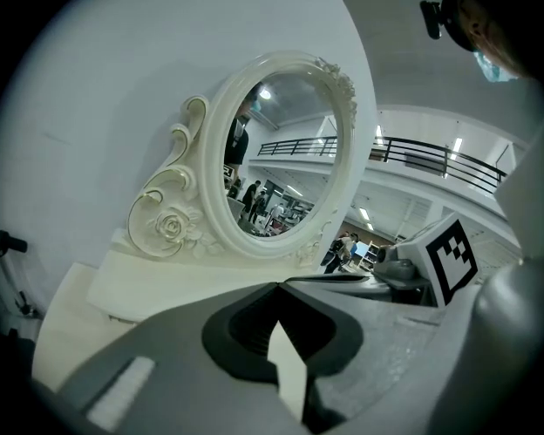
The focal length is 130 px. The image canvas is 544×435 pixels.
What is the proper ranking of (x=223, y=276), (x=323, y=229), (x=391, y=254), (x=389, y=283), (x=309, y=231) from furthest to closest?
(x=323, y=229) > (x=309, y=231) > (x=223, y=276) > (x=391, y=254) > (x=389, y=283)

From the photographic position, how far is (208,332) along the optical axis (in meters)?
0.044

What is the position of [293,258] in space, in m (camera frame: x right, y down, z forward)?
(0.084, 0.163, 0.506)

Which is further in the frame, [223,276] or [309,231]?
[309,231]

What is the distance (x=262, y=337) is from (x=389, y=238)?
5.273 metres

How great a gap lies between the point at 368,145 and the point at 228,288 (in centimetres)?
105.0

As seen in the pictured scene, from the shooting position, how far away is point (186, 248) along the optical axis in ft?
0.834

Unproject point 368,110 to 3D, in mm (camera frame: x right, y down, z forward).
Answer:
(560, -631, 536)

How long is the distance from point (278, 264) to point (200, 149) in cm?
42.1

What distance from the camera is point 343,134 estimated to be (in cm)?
44.2

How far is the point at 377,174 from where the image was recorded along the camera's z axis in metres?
2.053

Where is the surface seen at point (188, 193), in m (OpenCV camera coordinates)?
(-0.156, -0.046, 0.222)

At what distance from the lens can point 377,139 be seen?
2269 millimetres

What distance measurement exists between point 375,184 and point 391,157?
2.509 feet

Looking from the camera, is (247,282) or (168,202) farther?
(247,282)

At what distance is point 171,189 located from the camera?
0.204m

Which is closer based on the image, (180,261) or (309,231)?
(180,261)

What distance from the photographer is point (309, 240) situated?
19.82 inches

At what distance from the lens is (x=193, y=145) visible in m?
0.196

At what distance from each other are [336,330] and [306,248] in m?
0.497

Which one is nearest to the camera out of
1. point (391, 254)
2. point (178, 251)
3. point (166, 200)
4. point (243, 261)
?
point (391, 254)

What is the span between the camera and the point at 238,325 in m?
0.058

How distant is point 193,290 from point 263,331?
20.6 centimetres
